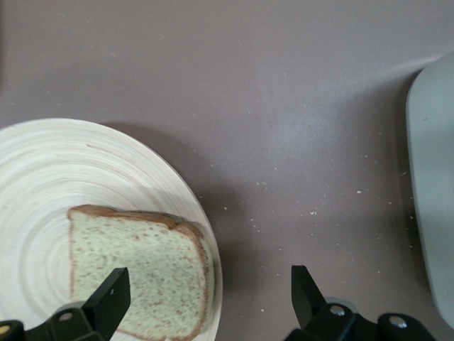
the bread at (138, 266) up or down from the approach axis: down
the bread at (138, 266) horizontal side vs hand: left
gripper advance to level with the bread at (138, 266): 0.074 meters
